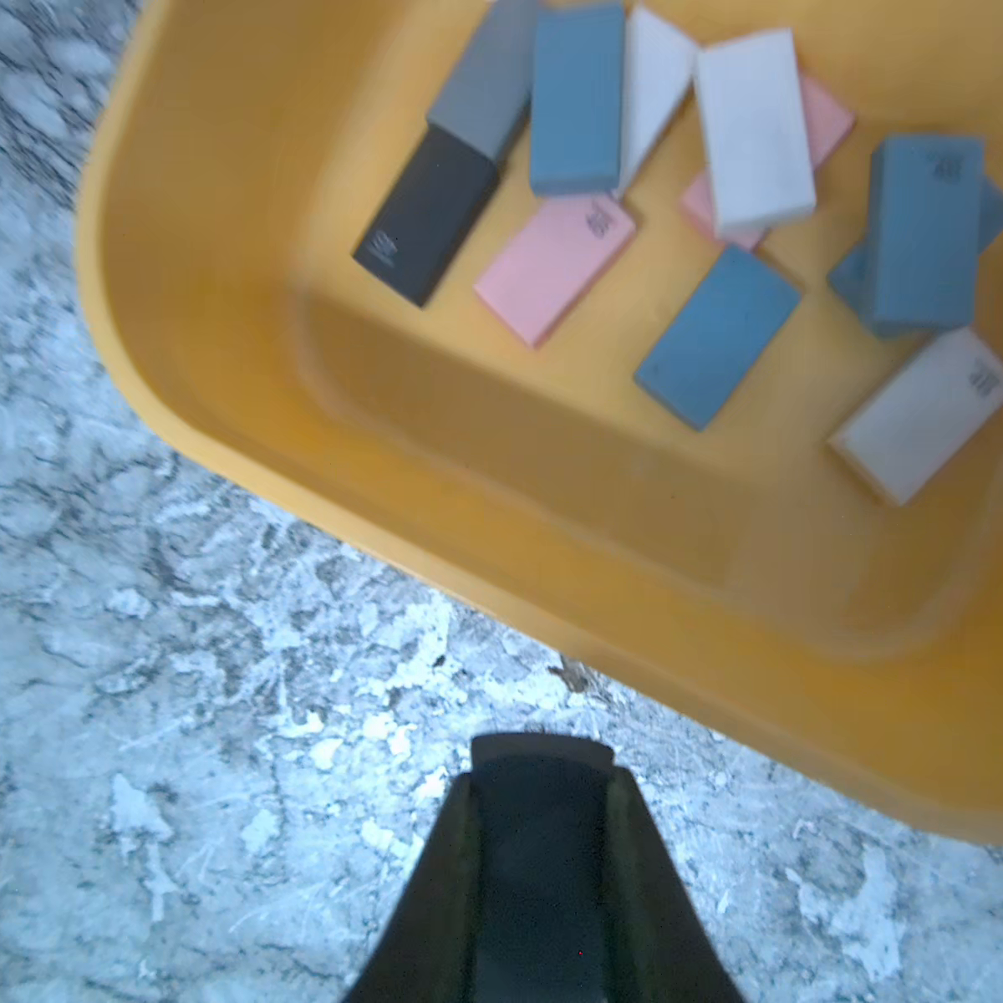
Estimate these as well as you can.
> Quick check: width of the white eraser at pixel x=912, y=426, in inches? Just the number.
1.0
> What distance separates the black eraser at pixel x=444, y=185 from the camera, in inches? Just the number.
6.6
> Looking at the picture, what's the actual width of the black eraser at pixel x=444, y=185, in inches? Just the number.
1.0
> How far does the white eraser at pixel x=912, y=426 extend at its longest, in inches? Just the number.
1.8
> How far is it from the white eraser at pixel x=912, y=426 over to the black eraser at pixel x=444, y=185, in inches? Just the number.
5.9
